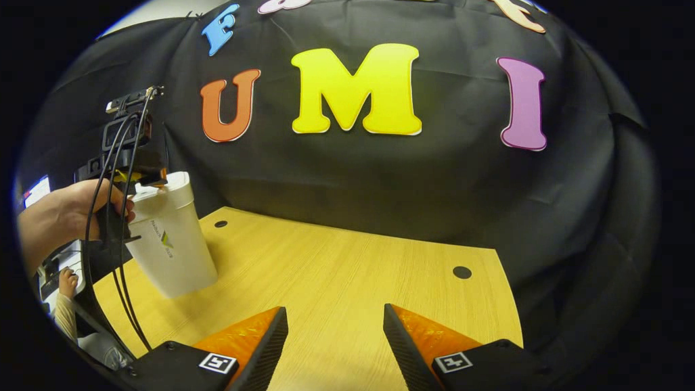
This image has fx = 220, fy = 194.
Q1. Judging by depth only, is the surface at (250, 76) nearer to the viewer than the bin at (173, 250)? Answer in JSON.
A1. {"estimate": false}

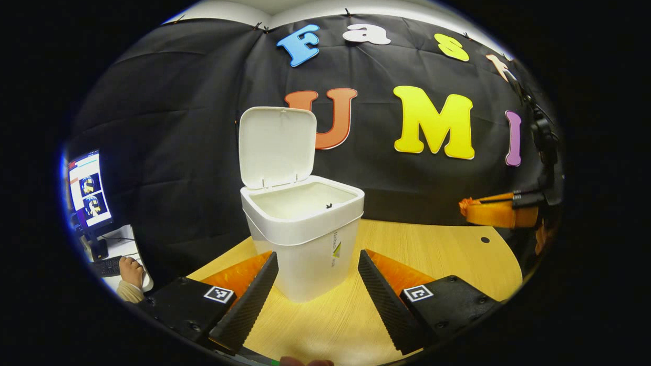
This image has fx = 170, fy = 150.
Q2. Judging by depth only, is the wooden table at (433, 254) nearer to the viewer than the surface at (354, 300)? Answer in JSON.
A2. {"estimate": false}

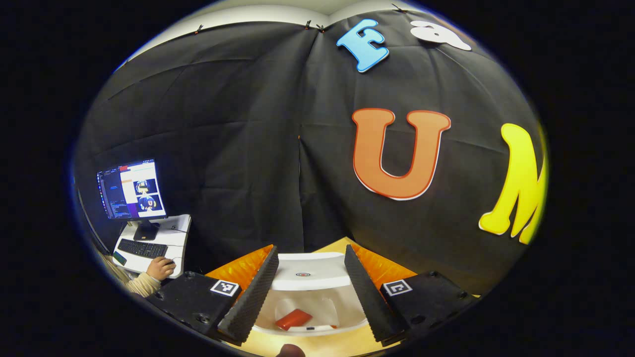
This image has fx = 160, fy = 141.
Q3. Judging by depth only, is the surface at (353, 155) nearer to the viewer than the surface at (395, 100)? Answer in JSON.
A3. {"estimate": false}

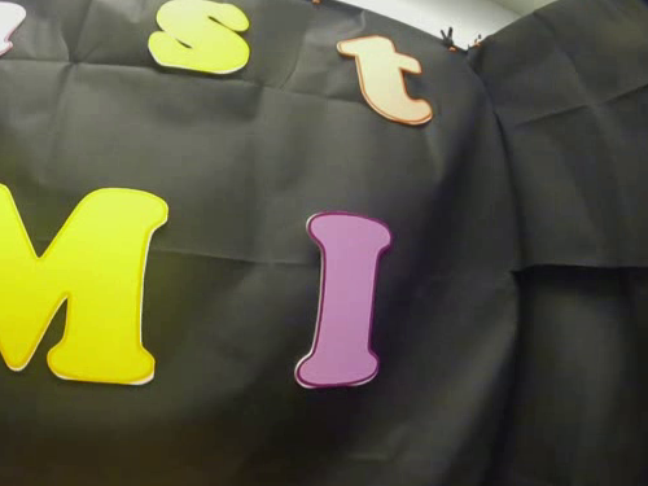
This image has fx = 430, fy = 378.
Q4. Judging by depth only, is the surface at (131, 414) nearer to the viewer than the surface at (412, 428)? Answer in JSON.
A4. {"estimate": true}

